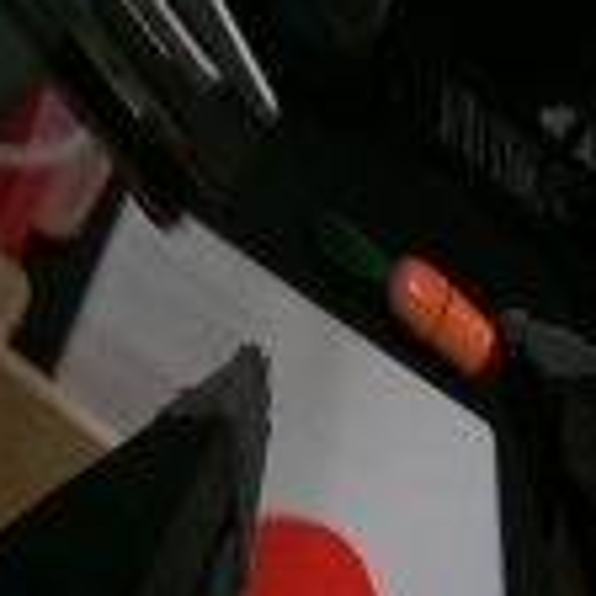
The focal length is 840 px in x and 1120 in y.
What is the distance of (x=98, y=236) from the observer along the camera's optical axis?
1.472ft

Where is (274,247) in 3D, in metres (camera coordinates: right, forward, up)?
(-0.014, 0.514, 0.024)

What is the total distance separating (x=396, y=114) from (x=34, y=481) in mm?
406

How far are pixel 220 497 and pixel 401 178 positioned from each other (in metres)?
0.529

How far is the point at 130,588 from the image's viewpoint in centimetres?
7.9

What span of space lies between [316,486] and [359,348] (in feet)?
0.289

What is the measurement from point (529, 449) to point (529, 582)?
14.82 inches

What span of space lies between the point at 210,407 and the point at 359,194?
474 mm

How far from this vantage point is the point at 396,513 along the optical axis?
455mm

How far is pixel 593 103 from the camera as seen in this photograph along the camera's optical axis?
798mm

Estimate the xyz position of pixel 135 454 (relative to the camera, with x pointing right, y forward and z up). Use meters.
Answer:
(-0.020, 0.105, -0.014)

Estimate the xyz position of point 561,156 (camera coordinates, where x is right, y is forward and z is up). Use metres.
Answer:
(0.252, 0.775, 0.101)

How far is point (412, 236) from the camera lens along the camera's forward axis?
0.594m

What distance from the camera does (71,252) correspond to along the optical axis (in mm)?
435

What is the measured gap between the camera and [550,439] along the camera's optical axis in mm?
120

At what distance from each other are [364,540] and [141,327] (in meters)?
0.141

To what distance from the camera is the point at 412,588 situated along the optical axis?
43.3 centimetres

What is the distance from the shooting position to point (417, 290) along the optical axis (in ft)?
1.653
